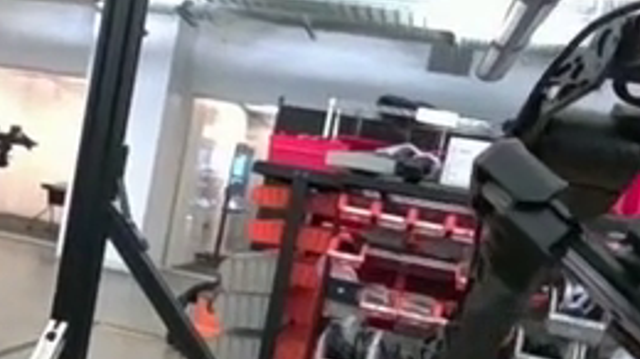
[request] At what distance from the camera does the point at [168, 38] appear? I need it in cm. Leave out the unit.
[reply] 516.1
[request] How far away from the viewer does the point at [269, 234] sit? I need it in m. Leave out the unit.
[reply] 2.636
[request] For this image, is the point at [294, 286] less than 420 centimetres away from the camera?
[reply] Yes
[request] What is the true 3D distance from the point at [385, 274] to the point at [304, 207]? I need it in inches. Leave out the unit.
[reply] 13.0
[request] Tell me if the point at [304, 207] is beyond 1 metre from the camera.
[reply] Yes
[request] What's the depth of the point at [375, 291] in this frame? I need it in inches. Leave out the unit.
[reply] 93.4
